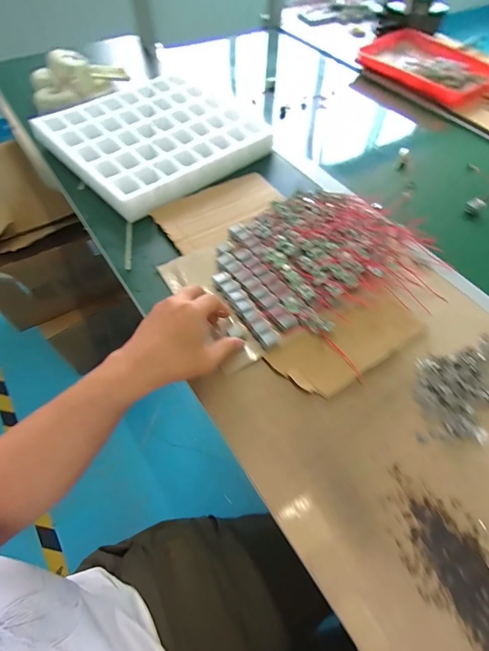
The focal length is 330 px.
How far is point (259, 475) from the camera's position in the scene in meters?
0.333

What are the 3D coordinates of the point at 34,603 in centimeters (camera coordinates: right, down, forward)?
(-19.5, 26.0, 28.9)

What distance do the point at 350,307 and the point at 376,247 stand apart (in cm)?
11.5

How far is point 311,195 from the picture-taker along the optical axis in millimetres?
559

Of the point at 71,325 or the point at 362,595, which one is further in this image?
the point at 71,325

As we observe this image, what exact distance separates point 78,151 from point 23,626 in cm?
68.5

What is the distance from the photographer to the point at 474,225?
0.635 m

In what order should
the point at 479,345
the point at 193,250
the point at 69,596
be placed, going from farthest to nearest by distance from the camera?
1. the point at 193,250
2. the point at 479,345
3. the point at 69,596

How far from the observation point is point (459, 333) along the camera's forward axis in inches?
16.89

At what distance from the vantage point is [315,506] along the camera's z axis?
31.7 centimetres

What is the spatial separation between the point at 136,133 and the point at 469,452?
0.730 meters

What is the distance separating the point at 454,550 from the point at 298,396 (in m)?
0.213

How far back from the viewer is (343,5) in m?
1.037

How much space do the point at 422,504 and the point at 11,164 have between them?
1378mm

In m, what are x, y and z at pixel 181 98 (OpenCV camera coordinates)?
(-0.121, -0.443, 0.692)

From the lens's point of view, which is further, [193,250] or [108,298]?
[108,298]

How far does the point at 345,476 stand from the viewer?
33.0 cm

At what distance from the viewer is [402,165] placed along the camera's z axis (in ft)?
2.241

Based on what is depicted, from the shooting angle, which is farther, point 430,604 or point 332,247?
point 332,247

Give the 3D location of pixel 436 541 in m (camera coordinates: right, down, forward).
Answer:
(0.188, 0.212, 0.294)

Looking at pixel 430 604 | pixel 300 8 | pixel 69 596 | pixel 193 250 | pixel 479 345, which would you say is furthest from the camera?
pixel 300 8

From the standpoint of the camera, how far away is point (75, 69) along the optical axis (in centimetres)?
73.4

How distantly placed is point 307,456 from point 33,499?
301mm
